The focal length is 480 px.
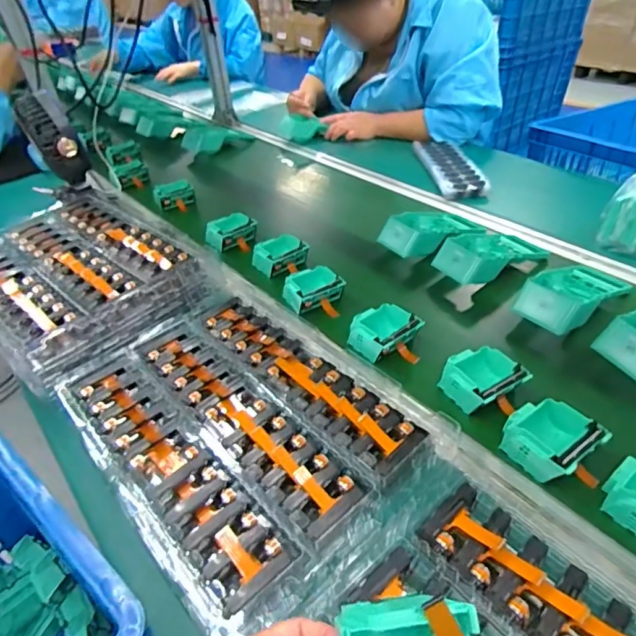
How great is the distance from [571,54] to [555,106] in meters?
0.25

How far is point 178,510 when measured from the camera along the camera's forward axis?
433 mm

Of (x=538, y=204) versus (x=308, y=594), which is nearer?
(x=308, y=594)

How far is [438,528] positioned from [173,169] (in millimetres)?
1236

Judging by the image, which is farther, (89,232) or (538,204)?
(538,204)

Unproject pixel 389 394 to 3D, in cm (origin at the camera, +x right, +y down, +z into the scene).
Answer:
(7.7, 8.2, 50.5)

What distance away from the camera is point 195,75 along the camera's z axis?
2.06 meters

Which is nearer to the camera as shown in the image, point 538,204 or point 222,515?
point 222,515

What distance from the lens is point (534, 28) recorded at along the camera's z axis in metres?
1.93

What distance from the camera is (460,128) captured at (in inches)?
47.44

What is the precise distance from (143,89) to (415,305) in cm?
144.3

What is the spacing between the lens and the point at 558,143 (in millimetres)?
1148

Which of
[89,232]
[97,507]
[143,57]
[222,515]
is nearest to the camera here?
[222,515]

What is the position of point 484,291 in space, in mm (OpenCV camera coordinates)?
(256, -39, 725)

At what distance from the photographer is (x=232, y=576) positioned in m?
0.40

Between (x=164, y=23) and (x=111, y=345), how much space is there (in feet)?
6.41

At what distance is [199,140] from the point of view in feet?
4.24

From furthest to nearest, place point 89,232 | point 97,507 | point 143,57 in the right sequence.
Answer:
1. point 143,57
2. point 89,232
3. point 97,507

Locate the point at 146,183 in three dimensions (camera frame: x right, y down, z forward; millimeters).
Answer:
(-408, -319, 1185)

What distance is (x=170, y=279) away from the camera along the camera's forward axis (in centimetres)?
65.8

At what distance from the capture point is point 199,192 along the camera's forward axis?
1.36m

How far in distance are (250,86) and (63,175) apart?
3.695 ft

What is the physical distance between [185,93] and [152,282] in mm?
1548
